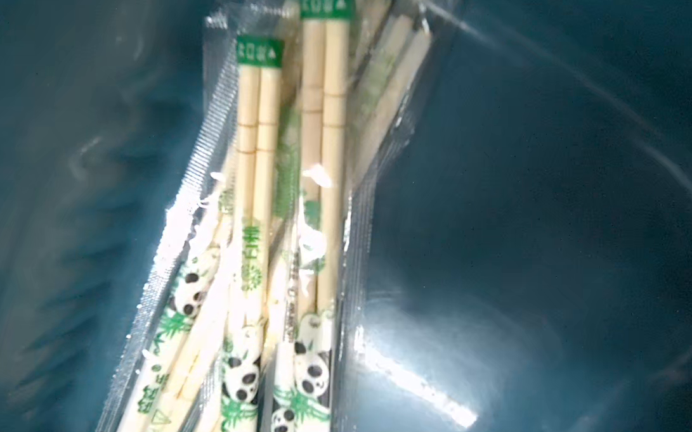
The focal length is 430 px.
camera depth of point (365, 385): 13.1cm.
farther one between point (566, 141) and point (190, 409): Point (190, 409).
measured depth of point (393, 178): 11.4cm.
